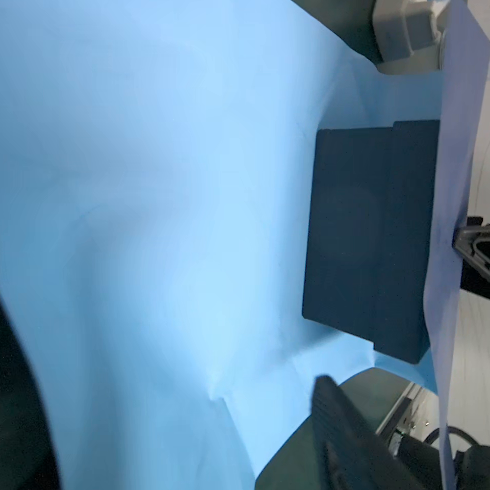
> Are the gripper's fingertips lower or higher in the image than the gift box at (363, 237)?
In the image, the gripper's fingertips appear lower than the gift box at (363, 237).
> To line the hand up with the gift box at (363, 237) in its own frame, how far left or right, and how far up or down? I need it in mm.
Shift 92mm to the right and 24mm down.
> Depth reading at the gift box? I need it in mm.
Its depth is about 211mm.
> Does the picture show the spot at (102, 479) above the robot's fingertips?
No.
